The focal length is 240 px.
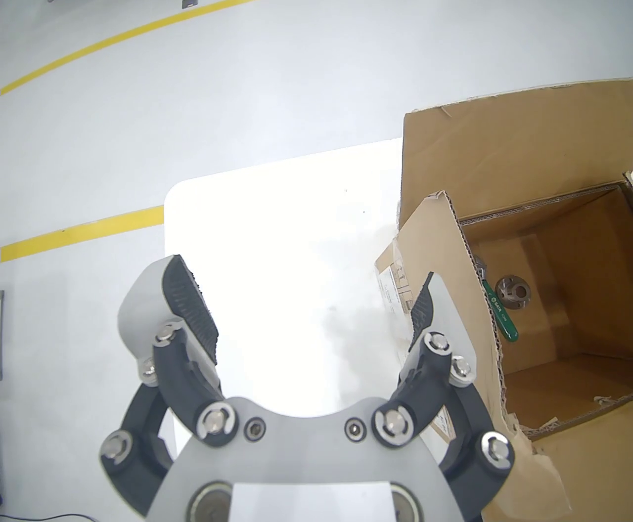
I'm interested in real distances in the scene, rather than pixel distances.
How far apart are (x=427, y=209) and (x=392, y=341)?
0.28 meters

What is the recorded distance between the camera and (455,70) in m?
1.22

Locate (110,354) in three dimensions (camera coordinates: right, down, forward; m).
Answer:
(-0.955, 0.432, 1.082)

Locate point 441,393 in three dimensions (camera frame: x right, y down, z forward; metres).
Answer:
(0.040, 0.039, 0.069)

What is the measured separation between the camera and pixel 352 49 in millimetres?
1289

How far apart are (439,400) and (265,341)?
1.214 ft

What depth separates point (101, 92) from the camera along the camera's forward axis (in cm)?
137.6

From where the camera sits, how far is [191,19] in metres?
1.44

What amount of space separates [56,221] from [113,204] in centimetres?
38.6

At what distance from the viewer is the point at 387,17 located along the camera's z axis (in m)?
1.32

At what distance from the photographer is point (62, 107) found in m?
1.38

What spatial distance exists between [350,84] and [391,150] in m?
1.09

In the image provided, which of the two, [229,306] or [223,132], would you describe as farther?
[223,132]

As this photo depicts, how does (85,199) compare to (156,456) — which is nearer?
(156,456)

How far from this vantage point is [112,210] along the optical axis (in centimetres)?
122.0

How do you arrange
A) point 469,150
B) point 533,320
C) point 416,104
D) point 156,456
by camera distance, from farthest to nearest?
point 416,104 > point 533,320 > point 469,150 > point 156,456

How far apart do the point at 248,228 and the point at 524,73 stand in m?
1.85

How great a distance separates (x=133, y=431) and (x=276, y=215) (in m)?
0.41

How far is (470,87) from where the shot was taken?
119.7cm

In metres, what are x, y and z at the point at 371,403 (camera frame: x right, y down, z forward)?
(0.017, 0.038, 0.064)

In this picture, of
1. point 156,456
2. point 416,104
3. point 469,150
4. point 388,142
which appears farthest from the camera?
point 416,104

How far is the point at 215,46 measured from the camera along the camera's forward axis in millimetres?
1366

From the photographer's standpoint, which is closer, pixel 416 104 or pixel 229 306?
pixel 229 306
